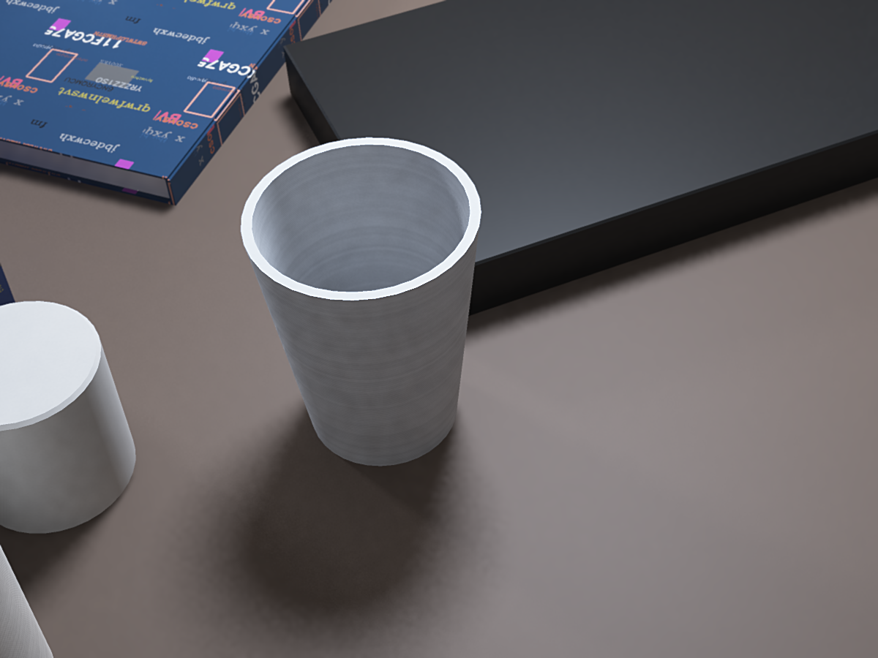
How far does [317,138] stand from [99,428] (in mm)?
176

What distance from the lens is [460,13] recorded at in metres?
0.562

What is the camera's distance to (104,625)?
405 millimetres

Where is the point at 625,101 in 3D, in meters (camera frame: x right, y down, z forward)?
(0.068, -0.083, 0.518)

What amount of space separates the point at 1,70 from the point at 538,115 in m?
0.220

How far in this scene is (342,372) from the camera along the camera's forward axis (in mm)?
400

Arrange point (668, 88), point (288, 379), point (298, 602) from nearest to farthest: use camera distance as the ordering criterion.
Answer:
point (298, 602), point (288, 379), point (668, 88)

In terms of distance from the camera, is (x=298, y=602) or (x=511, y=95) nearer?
(x=298, y=602)

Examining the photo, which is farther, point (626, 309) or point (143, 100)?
point (143, 100)

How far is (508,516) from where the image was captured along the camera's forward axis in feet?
1.391

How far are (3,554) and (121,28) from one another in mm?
290

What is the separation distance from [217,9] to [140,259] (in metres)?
0.137

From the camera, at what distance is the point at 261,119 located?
22.07 inches

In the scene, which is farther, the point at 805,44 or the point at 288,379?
the point at 805,44

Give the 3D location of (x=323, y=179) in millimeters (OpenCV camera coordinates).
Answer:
(-34, -44, 419)

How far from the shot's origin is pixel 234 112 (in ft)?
1.817

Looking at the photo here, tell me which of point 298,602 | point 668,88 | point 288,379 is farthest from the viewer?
point 668,88

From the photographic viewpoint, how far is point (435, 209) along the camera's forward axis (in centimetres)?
42.0

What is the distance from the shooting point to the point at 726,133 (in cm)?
50.3

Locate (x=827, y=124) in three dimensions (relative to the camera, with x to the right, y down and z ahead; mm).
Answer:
(138, -73, 504)

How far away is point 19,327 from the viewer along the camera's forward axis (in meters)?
0.417

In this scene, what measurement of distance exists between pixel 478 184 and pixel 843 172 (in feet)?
0.435

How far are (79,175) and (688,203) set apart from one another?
0.752ft
